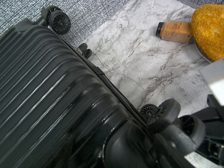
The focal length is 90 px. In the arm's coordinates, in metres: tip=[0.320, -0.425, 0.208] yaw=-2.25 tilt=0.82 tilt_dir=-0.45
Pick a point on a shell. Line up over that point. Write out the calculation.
Shell: at (32, 87)
Where the gripper would land: (110, 138)
Gap right in the image ≈ -0.107 m
Gap up in the image ≈ 0.056 m
Image right, in the arm's axes = (cos(yaw), sin(yaw)) = (cos(-2.25), sin(-2.25)) = (-0.628, -0.778)
Image up, in the arm's axes = (-sin(yaw), cos(yaw)) = (0.778, -0.628)
Move = gap right × image right + gap up × image up = -0.107 × (-0.628, -0.778) + 0.056 × (0.778, -0.628) = (0.111, 0.048) m
New position = tip + move = (0.320, -0.425) + (0.111, 0.048) = (0.431, -0.377) m
Length of the move = √(0.111² + 0.048²) = 0.121 m
Lined up before the move (within 0.02 m)? 0.121 ≥ 0.02, so no
